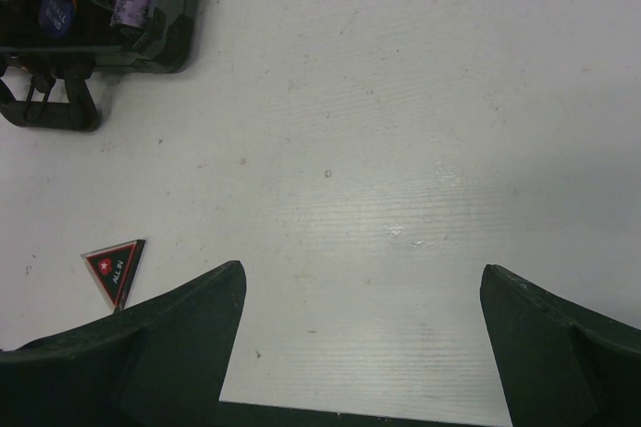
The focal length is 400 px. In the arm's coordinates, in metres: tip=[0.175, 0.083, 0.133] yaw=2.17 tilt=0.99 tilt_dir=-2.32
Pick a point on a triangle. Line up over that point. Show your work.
Triangle: pixel (112, 262)
Spot straight below the gripper: (426, 264)
Gap right in the picture ≈ -0.284 m
Gap up in the picture ≈ -0.002 m
Picture right, in the arm's axes = (cos(yaw), sin(yaw)) = (cos(2.17), sin(2.17)) = (-0.564, 0.826)
Picture up, in the arm's axes = (-sin(yaw), cos(yaw)) = (-0.826, -0.564)
Move = gap right × picture right + gap up × picture up = -0.284 × (-0.564, 0.826) + (-0.002) × (-0.826, -0.564) = (0.162, -0.233) m
New position = tip + move = (0.175, 0.083) + (0.162, -0.233) = (0.337, -0.150) m
Length of the move = √(0.162² + (-0.233)²) = 0.284 m
Lined up before the move (within 0.02 m)? 0.284 ≥ 0.02, so no
